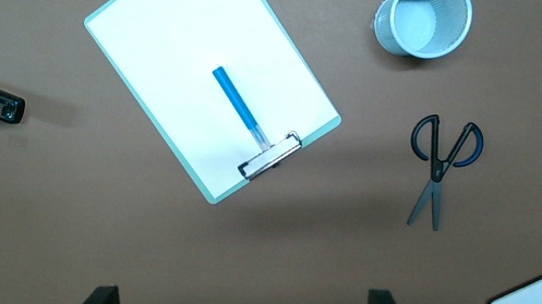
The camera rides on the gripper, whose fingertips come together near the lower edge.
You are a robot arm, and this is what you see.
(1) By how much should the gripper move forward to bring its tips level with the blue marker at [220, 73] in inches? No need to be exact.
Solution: 16
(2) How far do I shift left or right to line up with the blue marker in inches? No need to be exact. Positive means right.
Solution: -2
